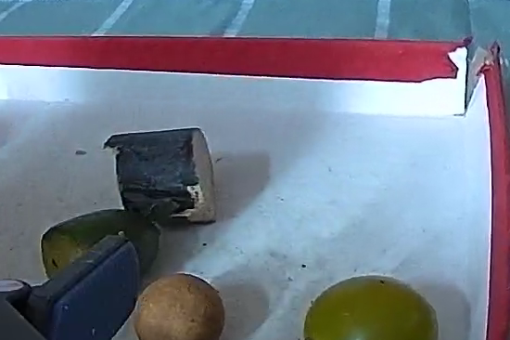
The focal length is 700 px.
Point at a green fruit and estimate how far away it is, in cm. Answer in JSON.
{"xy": [369, 331], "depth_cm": 17.0}
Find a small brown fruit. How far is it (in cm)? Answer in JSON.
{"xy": [178, 314], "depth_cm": 18.6}
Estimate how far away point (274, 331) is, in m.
0.206
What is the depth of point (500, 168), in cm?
23.0
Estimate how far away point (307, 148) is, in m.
0.295
